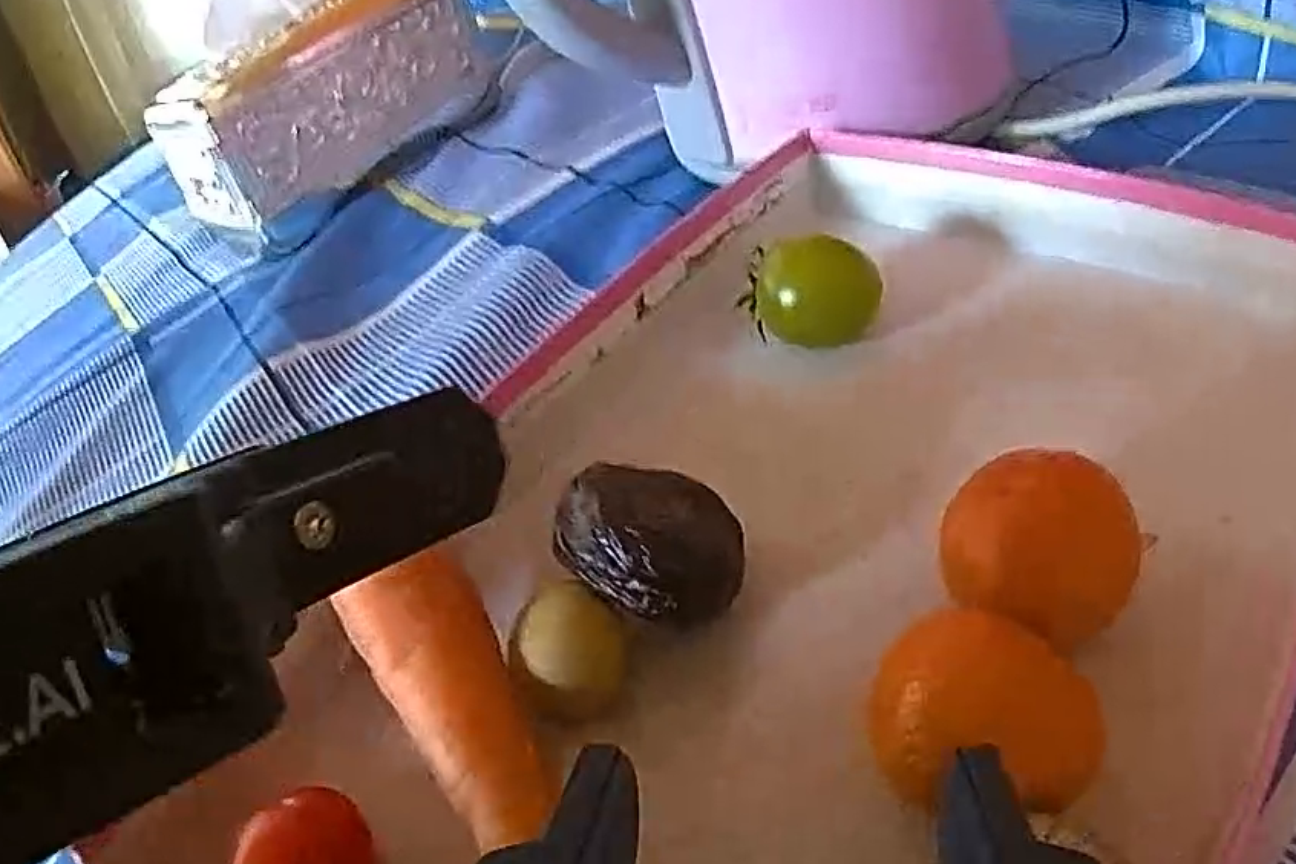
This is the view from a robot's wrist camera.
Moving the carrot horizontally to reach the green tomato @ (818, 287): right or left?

right

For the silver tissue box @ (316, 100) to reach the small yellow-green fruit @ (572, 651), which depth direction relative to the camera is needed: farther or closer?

closer

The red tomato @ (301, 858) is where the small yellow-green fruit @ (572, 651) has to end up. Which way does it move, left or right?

left

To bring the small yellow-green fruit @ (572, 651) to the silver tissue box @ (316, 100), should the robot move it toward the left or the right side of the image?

left

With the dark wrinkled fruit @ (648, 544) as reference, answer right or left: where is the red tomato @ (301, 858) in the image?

left

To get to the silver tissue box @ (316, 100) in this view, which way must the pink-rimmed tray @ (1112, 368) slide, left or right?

left

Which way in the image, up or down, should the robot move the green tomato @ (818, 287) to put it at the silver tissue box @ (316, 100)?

up

